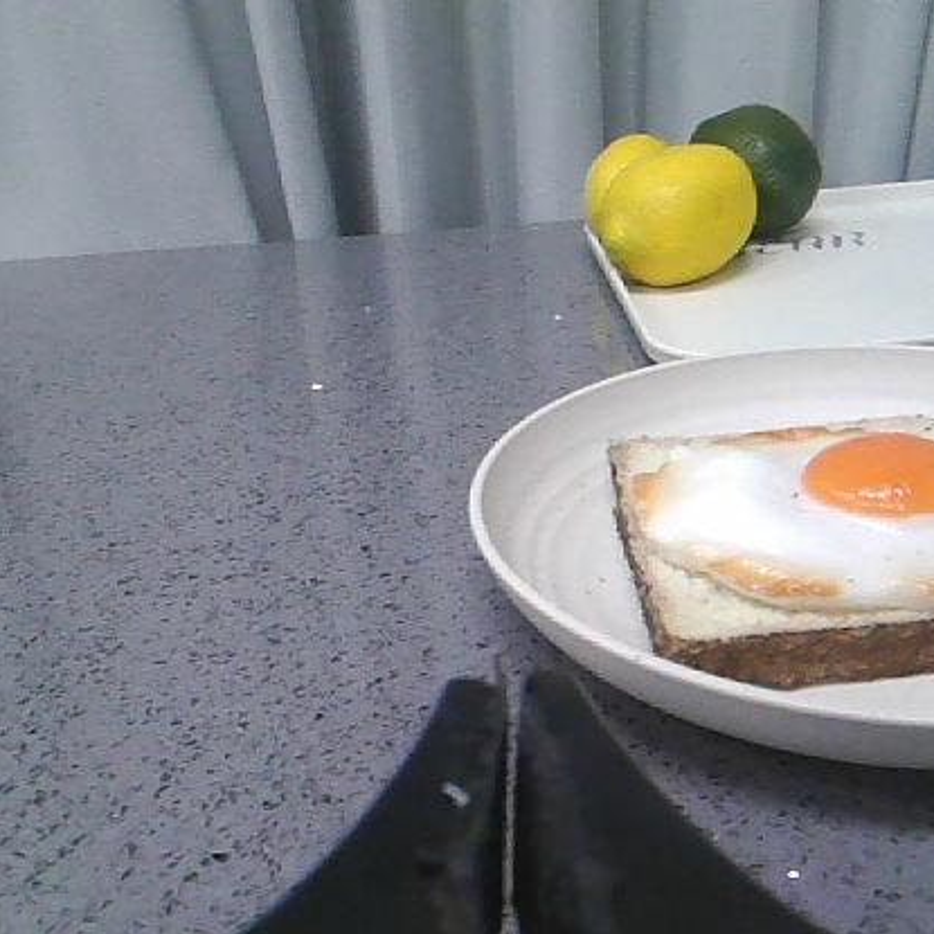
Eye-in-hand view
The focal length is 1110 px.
| forward distance from the fingertips along the tool axis to the egg at (820,518) | 14.5 cm. |
| the egg at (820,518) offset from gripper (L/R) | Right: 7.7 cm. |
